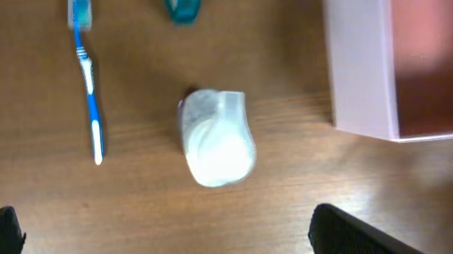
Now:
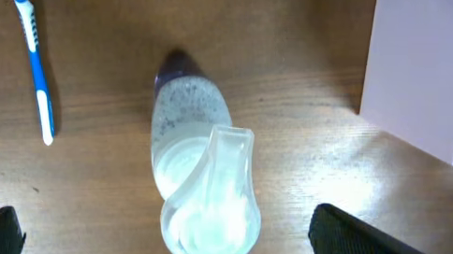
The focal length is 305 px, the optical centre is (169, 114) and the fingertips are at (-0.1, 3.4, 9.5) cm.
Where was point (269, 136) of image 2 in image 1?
[268, 148]
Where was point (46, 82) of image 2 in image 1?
[98, 115]
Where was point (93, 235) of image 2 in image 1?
[131, 246]
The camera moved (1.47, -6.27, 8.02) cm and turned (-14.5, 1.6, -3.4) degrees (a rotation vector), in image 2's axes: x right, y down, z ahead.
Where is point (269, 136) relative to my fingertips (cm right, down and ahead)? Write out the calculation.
Match in image 1: (268, 148)
Lens distortion: small
Without the rotation = (268, 148) rotated by (14.5, -1.6, 3.4) degrees = (259, 76)
Parallax in y = 76 - 136 = -60 px
Pixels from centre = 76 - 114 = -38 px
Depth = (focal length * move down - pixels from centre * move ahead) / parallax = (305 * (-6.27) - (-38) * 8.02) / (-60) = (-1912.35 - (-304.76)) / (-60) = -1607.59 / (-60) = 26.8 cm
Right of the camera = (x - centre x) * depth / focal length = (269 - 169) * 26.8 / 305 = 8.8 cm
Down from the camera = (y - centre y) * depth / focal length = (136 - 114) * 26.8 / 305 = 1.9 cm
From the fingertips = (right, down, depth) - fingertips = (8.8, 1.9, 26.8) - (-0.1, 3.4, 9.5) = (8.9, -1.5, 17.3) cm
If I closed now, would that point be between the fingertips? no
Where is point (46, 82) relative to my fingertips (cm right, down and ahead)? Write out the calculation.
Match in image 1: (98, 115)
Lens distortion: small
Without the rotation = (98, 115) rotated by (14.5, -1.6, 3.4) degrees = (89, 31)
Parallax in y = 31 - 82 = -51 px
Pixels from centre = 31 - 114 = -83 px
Depth = (focal length * move down - pixels from centre * move ahead) / parallax = (305 * (-6.27) - (-83) * 8.02) / (-51) = (-1912.35 - (-665.66)) / (-51) = -1246.69 / (-51) = 24.4 cm
Right of the camera = (x - centre x) * depth / focal length = (46 - 169) * 24.4 / 305 = -9.8 cm
Down from the camera = (y - centre y) * depth / focal length = (82 - 114) * 24.4 / 305 = -2.6 cm
From the fingertips = (right, down, depth) - fingertips = (-9.8, -2.6, 24.4) - (-0.1, 3.4, 9.5) = (-9.7, -6.0, 14.9) cm
If I closed now, would that point be between the fingertips? no
